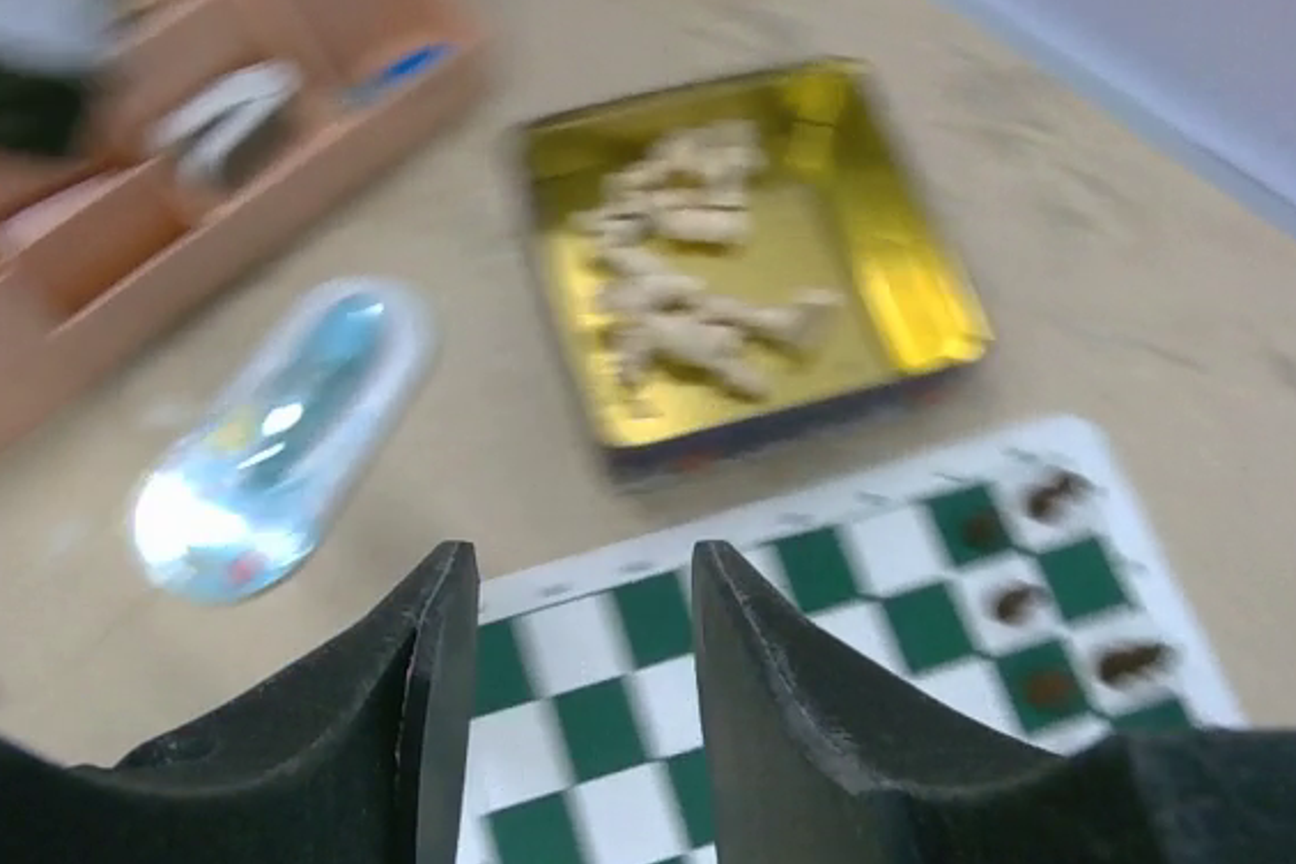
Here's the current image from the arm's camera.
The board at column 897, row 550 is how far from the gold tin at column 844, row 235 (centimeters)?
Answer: I'd say 16 cm.
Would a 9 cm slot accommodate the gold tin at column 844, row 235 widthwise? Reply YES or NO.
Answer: NO.
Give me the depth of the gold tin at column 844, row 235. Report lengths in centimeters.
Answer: Roughly 50 cm from the viewpoint.
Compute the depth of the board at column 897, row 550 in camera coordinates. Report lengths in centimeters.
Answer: I'd estimate 44 cm.
